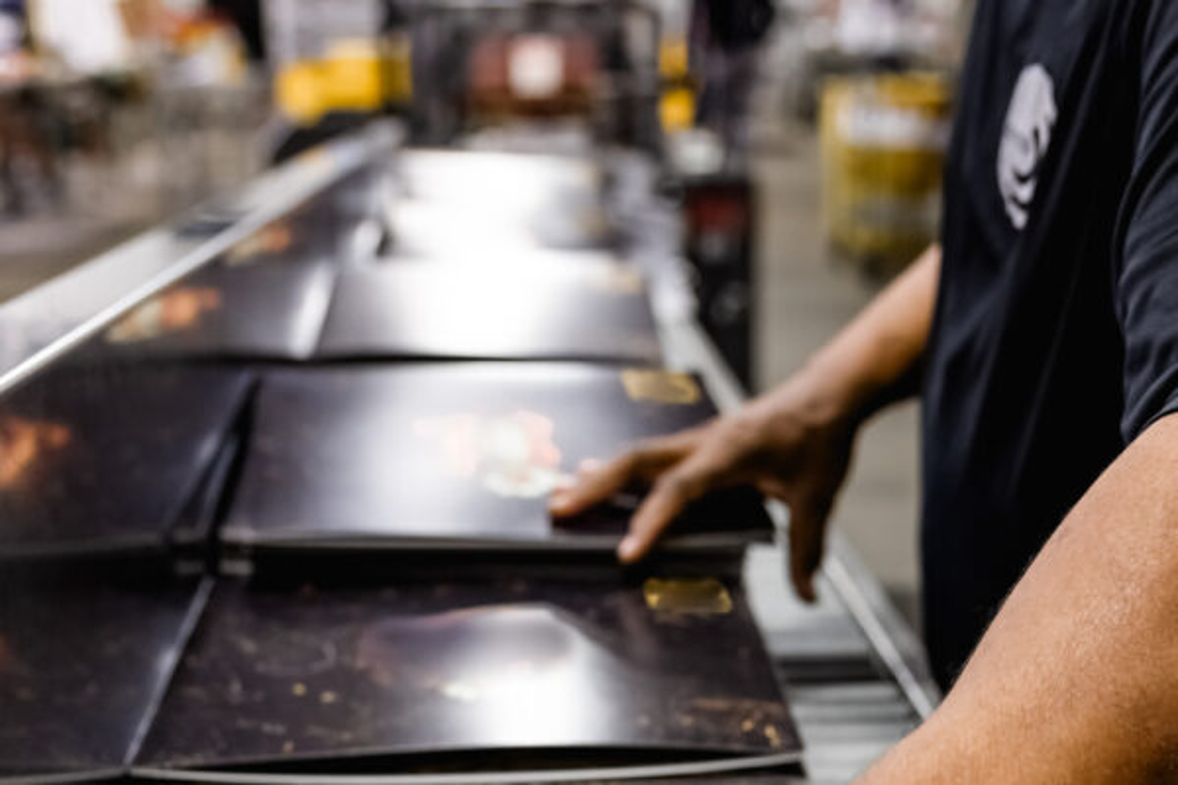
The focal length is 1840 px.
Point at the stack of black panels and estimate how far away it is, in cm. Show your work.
Position in the image: (468, 680)
Edges: (173, 685), (768, 668)
Apparent size = √((768 - 173)² + (685 - 668)²) = 595 px
Physical size ≈ 41.5 cm
Distance from the camera = focal length · physical size / apparent size = 1840 · 41.5 / 595 = 128.3 cm
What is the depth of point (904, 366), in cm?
165.9
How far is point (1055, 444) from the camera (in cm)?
129.7
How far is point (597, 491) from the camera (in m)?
1.439
